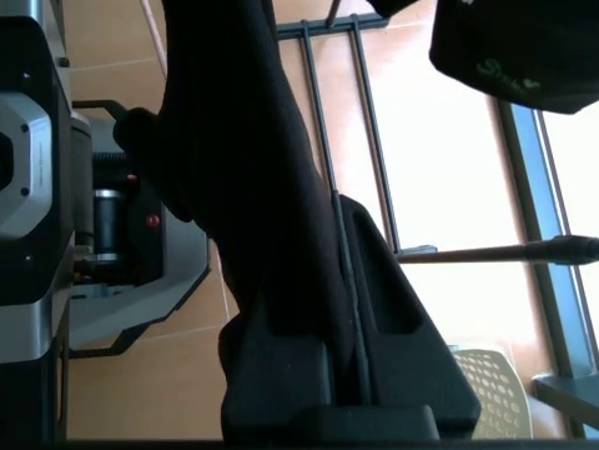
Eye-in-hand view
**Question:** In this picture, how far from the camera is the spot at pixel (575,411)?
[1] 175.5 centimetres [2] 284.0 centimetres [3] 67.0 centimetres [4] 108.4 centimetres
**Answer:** [4]

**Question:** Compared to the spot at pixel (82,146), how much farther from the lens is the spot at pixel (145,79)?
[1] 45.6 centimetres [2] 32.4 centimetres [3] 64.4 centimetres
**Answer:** [3]

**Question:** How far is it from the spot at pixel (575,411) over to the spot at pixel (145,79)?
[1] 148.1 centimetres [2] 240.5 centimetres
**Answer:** [1]

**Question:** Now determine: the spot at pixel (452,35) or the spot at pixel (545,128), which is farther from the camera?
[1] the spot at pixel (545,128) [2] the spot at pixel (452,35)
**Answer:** [1]

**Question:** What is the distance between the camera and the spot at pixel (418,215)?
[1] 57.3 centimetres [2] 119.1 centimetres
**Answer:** [2]

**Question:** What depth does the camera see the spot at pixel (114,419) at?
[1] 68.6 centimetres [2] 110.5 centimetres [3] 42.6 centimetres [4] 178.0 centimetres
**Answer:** [2]

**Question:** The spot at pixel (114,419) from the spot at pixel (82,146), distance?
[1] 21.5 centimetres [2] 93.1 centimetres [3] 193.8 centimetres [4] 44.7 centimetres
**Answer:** [2]

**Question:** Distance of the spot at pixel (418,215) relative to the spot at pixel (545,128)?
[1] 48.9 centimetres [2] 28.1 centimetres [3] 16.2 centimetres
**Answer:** [1]

